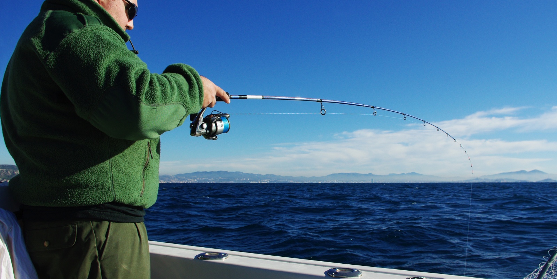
The real-world distance between the fishing rod located at (222, 121) and the pants pocket located at (51, 238) is approximately 0.81 meters.
Of the fishing rod located at (222, 121) and the pants pocket located at (51, 238), the more remote from the camera is the fishing rod.
